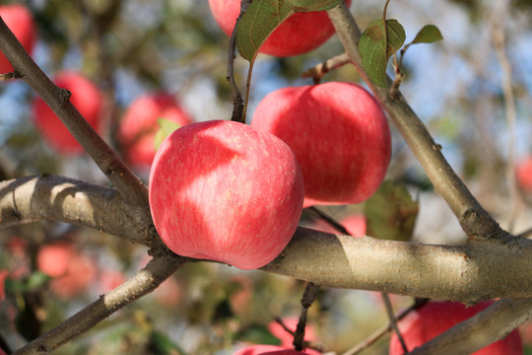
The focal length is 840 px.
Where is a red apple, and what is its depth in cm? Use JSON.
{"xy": [225, 193], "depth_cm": 42.9}
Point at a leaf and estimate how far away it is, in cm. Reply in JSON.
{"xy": [380, 47], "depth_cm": 46.2}
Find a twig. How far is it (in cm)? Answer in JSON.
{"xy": [420, 140], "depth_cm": 50.2}
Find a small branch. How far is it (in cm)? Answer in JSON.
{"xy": [302, 317], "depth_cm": 51.8}
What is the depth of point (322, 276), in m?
0.461
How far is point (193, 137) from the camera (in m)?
0.448
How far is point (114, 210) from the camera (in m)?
0.472
